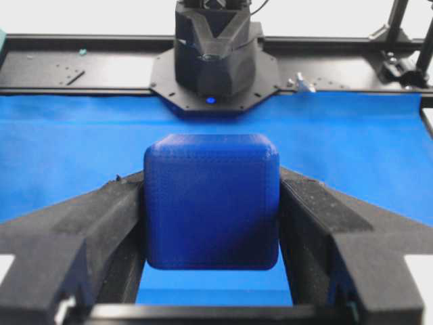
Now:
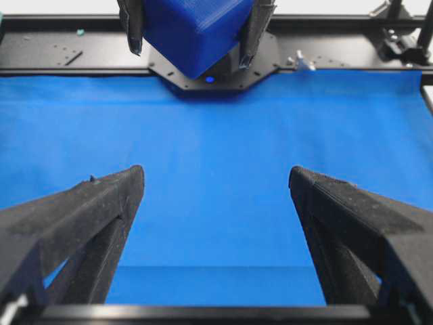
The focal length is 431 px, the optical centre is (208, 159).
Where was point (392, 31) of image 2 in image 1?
[391, 54]
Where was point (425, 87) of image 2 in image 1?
[424, 110]
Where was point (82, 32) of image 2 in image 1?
[84, 51]
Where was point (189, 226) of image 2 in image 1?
hidden
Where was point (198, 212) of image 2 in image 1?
hidden
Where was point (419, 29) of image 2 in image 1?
[418, 52]
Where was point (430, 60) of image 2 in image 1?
[429, 83]
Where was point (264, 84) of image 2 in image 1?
[264, 106]
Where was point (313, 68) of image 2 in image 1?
[313, 89]
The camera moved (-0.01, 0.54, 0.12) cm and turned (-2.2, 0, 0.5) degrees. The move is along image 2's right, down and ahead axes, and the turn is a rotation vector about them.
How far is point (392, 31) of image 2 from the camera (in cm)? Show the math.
Match in image 1: (391, 54)
Lens distortion: small
With the camera's turn undone = (391, 54) rotated by (2.2, 0, -0.5) degrees = (392, 35)
Shift in y = 35 − 31 = 4 px, too small to triangulate
Estimated depth ≈ 76.4 cm
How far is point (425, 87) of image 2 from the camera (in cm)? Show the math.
Match in image 1: (424, 110)
Lens distortion: small
With the camera's turn undone = (424, 110) rotated by (2.2, 0, -0.5) degrees = (425, 91)
Shift in y = 91 − 87 = 4 px, too small to triangulate
Estimated depth ≈ 65.2 cm
